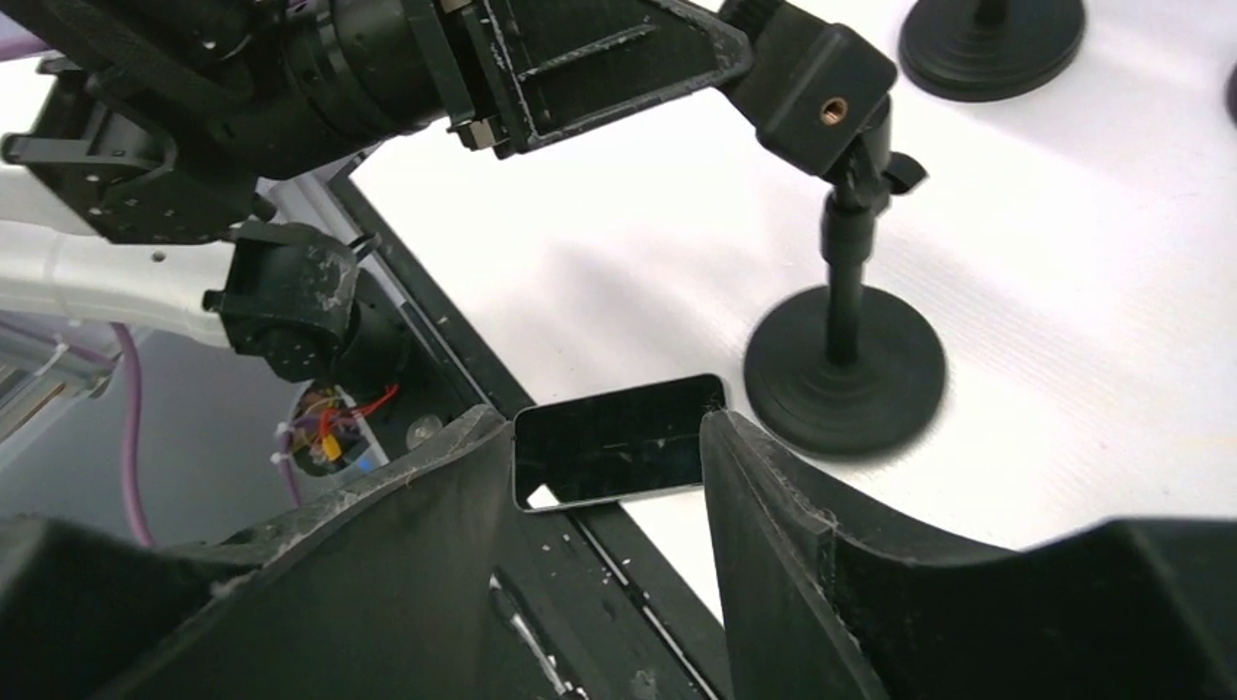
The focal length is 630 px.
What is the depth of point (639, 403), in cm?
41.1
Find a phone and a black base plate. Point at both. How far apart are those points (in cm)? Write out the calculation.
Phone: pixel (607, 448), depth ≈ 40.7 cm
Black base plate: pixel (848, 411), depth ≈ 35.6 cm
Difference in the image plane ≈ 14.0 cm
Depth difference = 40.7 - 35.6 = 5.1 cm
Total distance = √(difference in the image plane² + depth difference²) = √(14.0² + 5.1²) = 14.9 cm
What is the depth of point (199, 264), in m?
0.367
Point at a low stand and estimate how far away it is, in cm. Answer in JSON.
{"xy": [843, 363], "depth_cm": 36.3}
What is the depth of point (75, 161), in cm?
24.5
